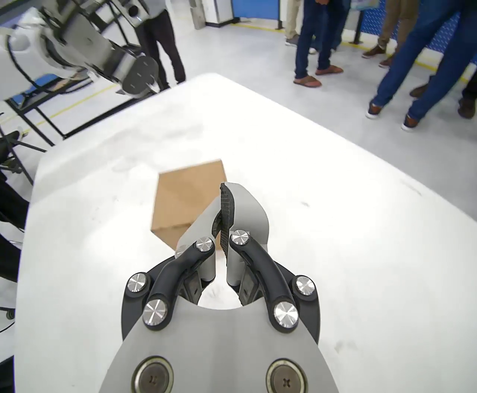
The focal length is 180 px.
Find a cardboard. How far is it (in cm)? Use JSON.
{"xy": [184, 192], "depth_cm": 19.2}
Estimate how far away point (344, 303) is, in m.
0.18
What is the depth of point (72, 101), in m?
2.68
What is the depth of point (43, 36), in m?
0.22
